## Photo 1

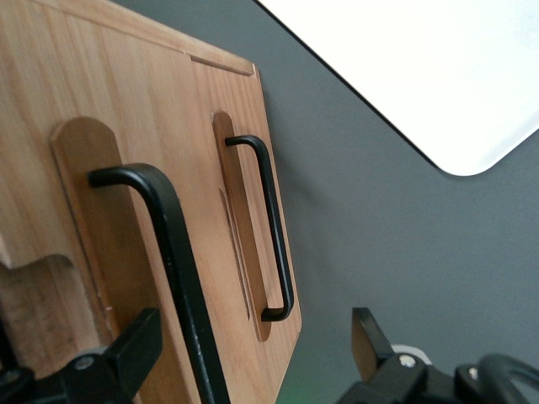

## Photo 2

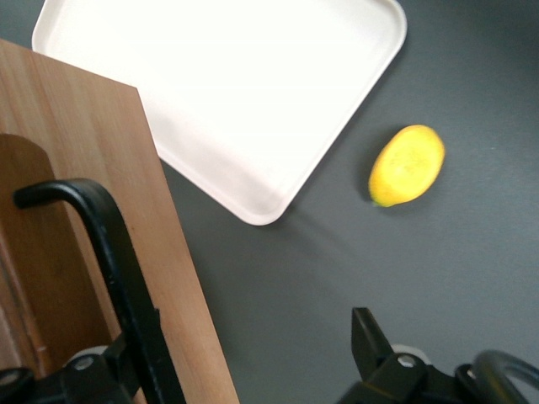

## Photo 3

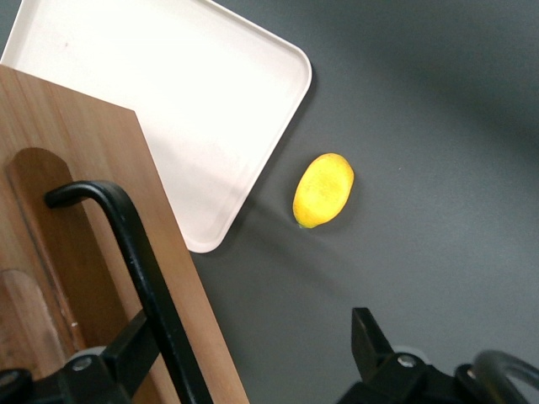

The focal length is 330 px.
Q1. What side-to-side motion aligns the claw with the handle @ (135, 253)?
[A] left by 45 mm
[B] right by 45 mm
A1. A

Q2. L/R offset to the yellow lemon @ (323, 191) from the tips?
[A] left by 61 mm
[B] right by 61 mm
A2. B

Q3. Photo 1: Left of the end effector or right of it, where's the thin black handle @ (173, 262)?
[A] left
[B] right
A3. A

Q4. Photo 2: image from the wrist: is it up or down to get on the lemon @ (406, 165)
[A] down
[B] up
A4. B

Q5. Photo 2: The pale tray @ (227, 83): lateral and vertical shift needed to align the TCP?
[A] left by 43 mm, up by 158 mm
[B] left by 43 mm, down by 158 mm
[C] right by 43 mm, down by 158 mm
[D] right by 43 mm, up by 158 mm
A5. A

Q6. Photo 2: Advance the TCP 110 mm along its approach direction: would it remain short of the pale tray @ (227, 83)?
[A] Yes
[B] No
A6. A

